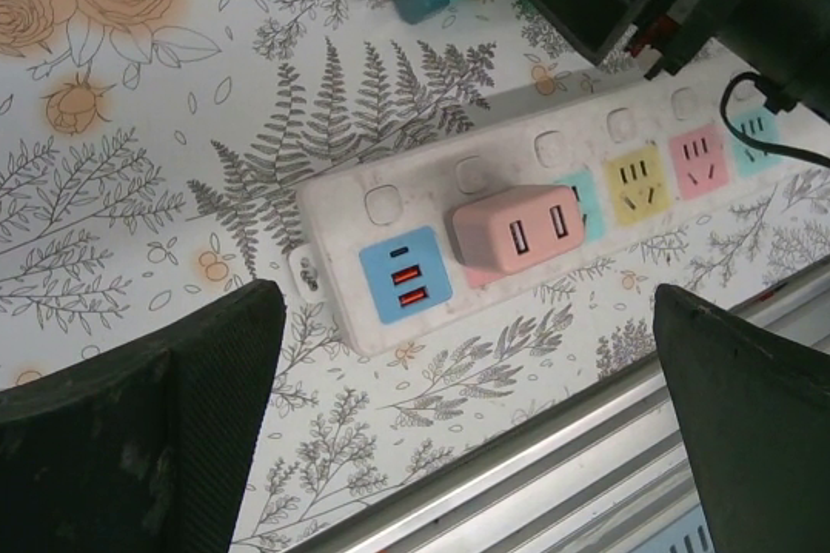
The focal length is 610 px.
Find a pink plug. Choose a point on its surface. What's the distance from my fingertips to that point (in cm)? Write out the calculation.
Where the fingertips would meet: pixel (465, 294), depth ≈ 14.9 cm
Pink plug: pixel (508, 231), depth ≈ 22.3 cm
Forward = object depth - fingertip depth = 22.3 - 14.9 = 7.4 cm
Right of the fingertips ≈ 1.7 cm
Down from the fingertips ≈ -1.4 cm
Total distance = sqrt(forward^2 + right^2 + down^2) = sqrt(7.4^2 + 1.7^2 + (-1.4)^2) = 7.7 cm
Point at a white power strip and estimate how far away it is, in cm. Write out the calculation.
Pixel: (649, 159)
Opposite edges: (519, 119), (578, 267)
Apparent size = sqrt((578 - 519)^2 + (267 - 119)^2) = 159 px
Actual size ≈ 7.5 cm
Depth = focal length * actual size / apparent size = 610 * 7.5 / 159 = 28.8 cm
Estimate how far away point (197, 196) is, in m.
0.252
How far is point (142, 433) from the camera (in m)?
0.085
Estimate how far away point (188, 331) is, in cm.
10.6
